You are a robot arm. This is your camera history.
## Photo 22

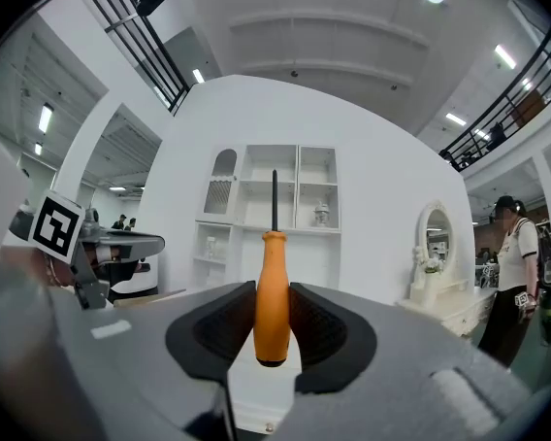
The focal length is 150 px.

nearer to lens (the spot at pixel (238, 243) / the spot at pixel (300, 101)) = The spot at pixel (238, 243).
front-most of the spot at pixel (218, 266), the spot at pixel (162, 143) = The spot at pixel (218, 266).
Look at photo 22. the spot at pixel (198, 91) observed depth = 5 ft.
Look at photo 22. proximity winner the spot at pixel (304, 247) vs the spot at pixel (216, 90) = The spot at pixel (304, 247).
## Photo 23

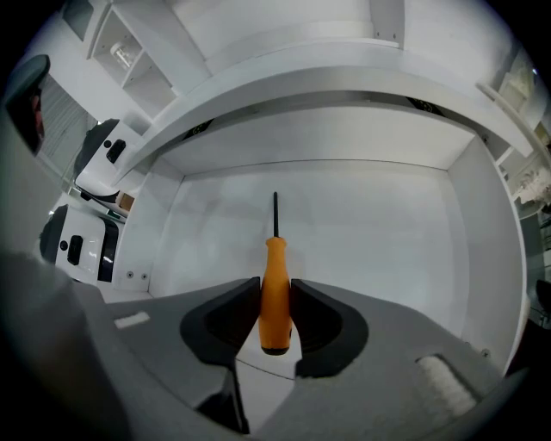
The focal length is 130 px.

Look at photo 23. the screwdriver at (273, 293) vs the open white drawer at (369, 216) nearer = The screwdriver.
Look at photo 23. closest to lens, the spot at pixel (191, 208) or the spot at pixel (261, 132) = The spot at pixel (261, 132).
